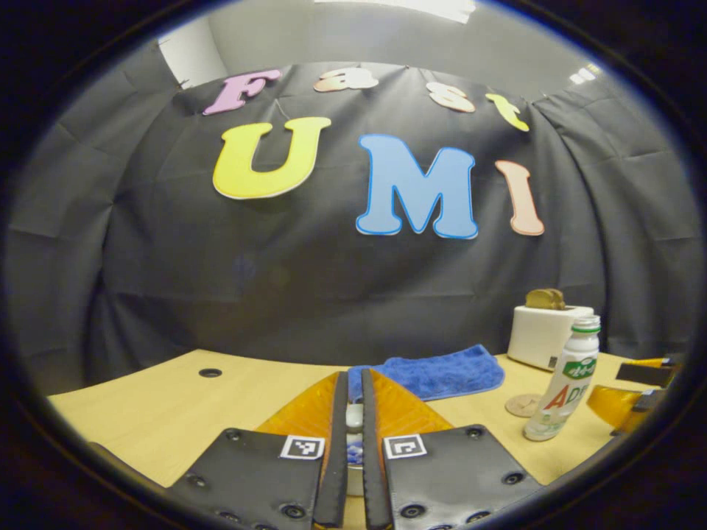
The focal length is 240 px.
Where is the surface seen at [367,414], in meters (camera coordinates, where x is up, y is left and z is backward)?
(-0.072, -0.006, -0.080)

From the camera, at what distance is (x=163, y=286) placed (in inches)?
19.41

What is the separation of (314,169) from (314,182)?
1.87 inches

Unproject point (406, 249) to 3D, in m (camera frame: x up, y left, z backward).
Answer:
(0.045, -0.133, -0.576)

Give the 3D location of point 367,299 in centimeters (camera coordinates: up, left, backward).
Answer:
(-9.6, -3.6, -56.9)

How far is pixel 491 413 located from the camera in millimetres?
272

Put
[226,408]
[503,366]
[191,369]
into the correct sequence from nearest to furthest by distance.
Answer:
[226,408]
[191,369]
[503,366]

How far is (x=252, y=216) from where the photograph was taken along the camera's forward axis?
0.55m

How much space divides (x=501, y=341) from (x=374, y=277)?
460 mm

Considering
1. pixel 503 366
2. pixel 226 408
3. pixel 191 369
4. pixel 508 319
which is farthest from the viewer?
pixel 508 319

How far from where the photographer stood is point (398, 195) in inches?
22.85

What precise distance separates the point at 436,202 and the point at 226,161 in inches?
24.17

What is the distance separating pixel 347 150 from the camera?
0.58 meters

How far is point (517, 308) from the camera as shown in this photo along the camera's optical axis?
1.688 ft

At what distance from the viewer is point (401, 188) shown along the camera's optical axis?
581mm

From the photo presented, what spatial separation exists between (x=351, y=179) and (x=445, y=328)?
514mm

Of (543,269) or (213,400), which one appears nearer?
(213,400)

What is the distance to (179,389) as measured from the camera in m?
0.30

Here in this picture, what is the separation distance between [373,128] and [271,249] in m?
0.51

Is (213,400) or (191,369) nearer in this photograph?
(213,400)

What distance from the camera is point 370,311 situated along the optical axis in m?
0.57

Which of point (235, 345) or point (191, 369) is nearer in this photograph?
point (191, 369)

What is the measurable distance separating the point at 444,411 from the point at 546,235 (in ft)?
2.41
